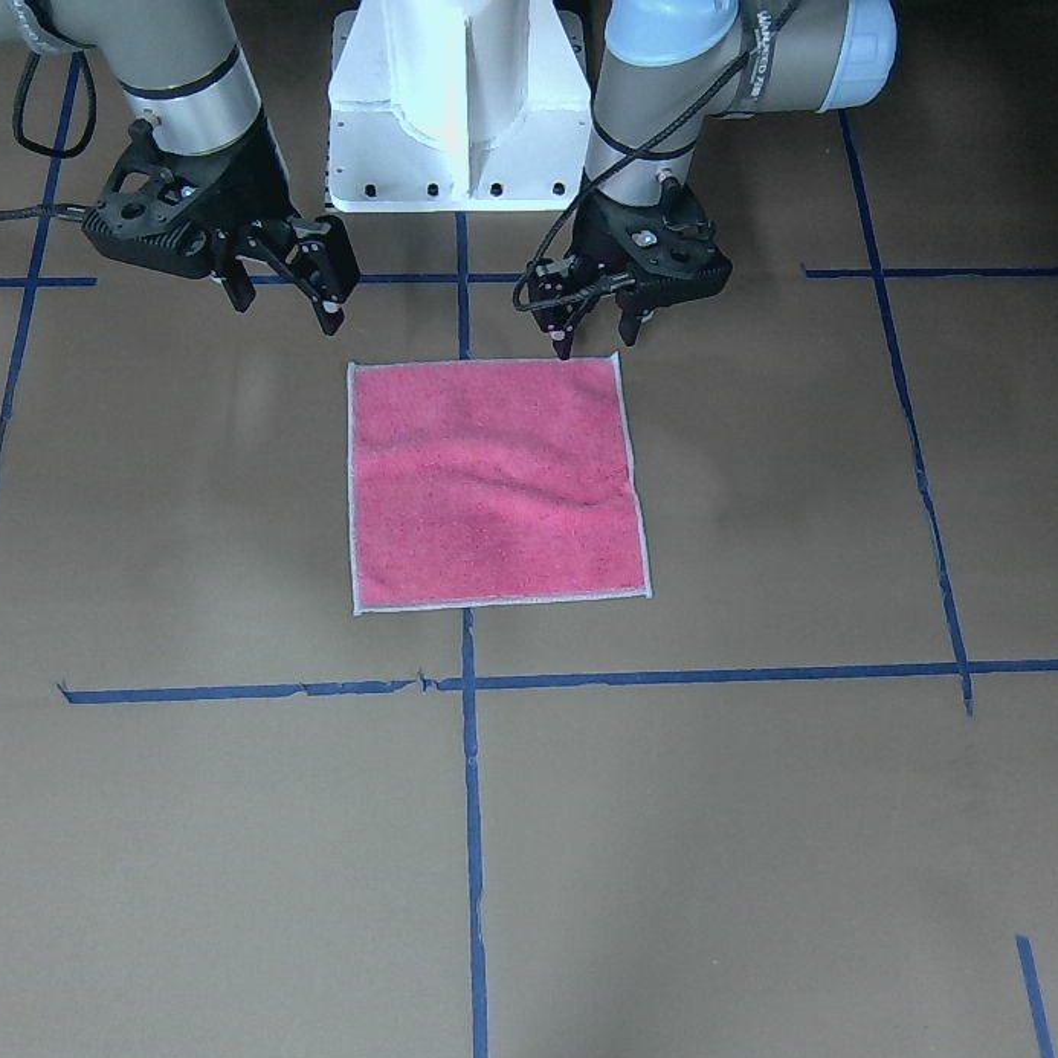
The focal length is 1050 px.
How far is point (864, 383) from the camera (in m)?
0.968
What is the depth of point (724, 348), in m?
0.974
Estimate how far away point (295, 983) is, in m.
0.744
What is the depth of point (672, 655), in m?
0.851
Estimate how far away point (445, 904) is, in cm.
76.6
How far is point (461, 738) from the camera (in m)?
0.817
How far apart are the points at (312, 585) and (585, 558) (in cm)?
22.6
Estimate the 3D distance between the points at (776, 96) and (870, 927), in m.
0.587
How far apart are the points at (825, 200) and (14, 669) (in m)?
0.861
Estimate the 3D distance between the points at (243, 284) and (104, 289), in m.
0.242
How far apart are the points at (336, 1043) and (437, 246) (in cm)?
69.7
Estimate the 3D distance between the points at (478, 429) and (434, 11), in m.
0.358
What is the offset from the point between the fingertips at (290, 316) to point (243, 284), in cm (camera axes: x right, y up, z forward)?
-3.4, 2.3, -0.7
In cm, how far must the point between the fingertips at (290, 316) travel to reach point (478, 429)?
19.1
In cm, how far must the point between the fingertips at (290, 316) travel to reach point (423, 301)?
19.2
